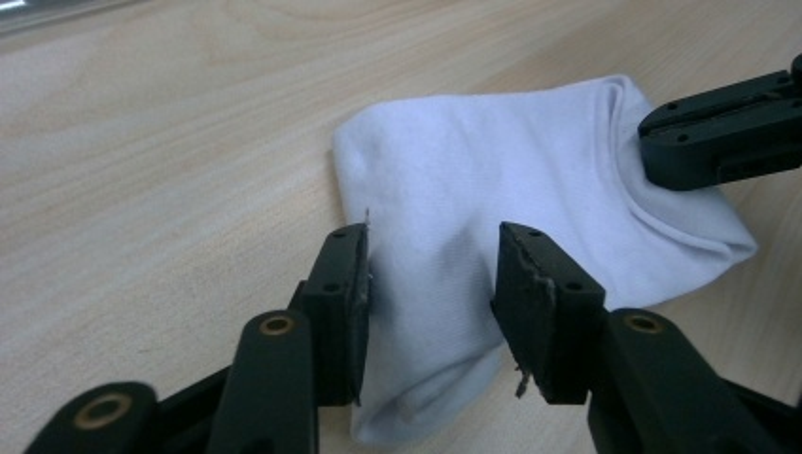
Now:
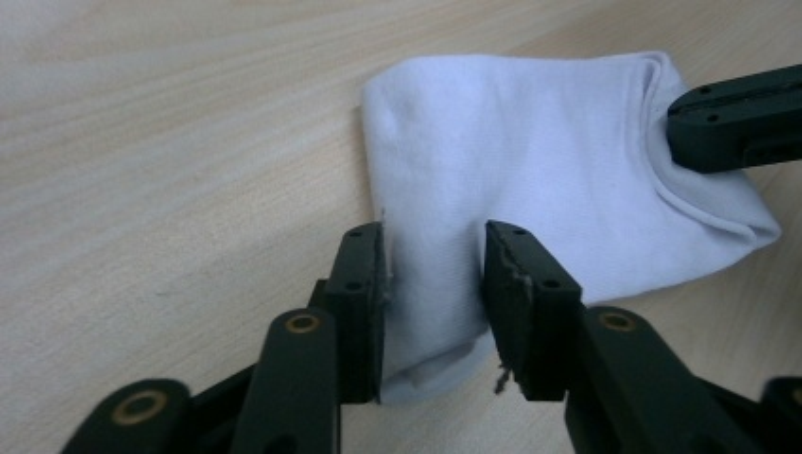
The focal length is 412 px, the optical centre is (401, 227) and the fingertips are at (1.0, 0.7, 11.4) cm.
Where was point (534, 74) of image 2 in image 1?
[497, 107]
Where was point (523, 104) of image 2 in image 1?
[489, 135]
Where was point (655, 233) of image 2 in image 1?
[631, 253]
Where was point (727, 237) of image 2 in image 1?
[704, 254]
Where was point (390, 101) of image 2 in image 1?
[358, 143]
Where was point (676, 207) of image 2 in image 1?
[650, 226]
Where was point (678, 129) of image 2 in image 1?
[649, 149]
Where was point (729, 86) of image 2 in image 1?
[695, 101]
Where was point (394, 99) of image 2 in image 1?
[361, 141]
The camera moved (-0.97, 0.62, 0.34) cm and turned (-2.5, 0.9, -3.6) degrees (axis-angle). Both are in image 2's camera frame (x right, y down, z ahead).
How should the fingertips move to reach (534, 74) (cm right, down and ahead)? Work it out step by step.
Match in image 1: (497, 107)
Lens distortion: small
With the camera's turn undone = (497, 107) rotated by (2.5, -0.9, 3.6) degrees = (499, 94)
Shift in x = 499 − 534 = -35 px
Pixels from centre = 499 − 401 = 98 px
Depth = (focal length × move right − pixels from centre × move ahead) ÷ shift = (412 × (-0.97) − 98 × 0.34) ÷ (-35) = (-399.64 − 33.32) ÷ (-35) = -432.96 ÷ (-35) = 12.4 cm
Right of the camera = (x − centre x) × depth ÷ focal length = (534 − 401) × 12.4 ÷ 412 = 4.0 cm
Down from the camera = (y − centre y) × depth ÷ focal length = (74 − 227) × 12.4 ÷ 412 = -4.6 cm
Offset = (right, down, depth) − fingertips = (4.0, -4.6, 12.4) − (1.0, 0.7, 11.4) = (3.0, -5.3, 1.0) cm
Would closing now pinch that exact spot? no
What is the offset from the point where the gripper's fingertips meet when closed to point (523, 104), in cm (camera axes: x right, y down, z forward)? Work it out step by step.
Match in image 1: (489, 135)
Lens distortion: small
With the camera's turn undone = (489, 135) rotated by (2.5, -0.9, 3.6) degrees = (489, 122)
Shift in x = 489 − 523 = -34 px
Pixels from centre = 489 − 401 = 88 px
Depth = (focal length × move right − pixels from centre × move ahead) ÷ shift = (412 × (-0.97) − 88 × 0.34) ÷ (-34) = (-399.64 − 29.92) ÷ (-34) = -429.56 ÷ (-34) = 12.6 cm
Right of the camera = (x − centre x) × depth ÷ focal length = (523 − 401) × 12.6 ÷ 412 = 3.7 cm
Down from the camera = (y − centre y) × depth ÷ focal length = (104 − 227) × 12.6 ÷ 412 = -3.8 cm
Offset = (right, down, depth) − fingertips = (3.7, -3.8, 12.6) − (1.0, 0.7, 11.4) = (2.7, -4.5, 1.2) cm
Would closing now pinch that exact spot? no
